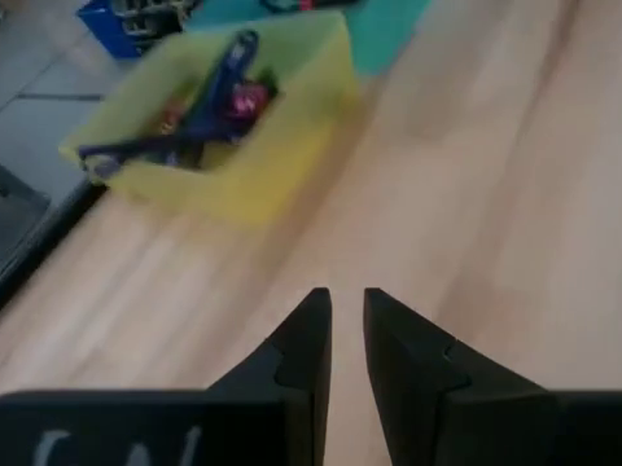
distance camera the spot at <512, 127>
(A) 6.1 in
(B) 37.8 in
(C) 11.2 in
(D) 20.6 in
(C) 11.2 in
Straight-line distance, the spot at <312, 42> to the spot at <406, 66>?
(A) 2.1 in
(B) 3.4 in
(B) 3.4 in
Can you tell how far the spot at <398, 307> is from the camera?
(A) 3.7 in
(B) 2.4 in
(A) 3.7 in
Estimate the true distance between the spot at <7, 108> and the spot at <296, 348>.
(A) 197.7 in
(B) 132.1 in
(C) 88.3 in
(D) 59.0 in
(A) 197.7 in
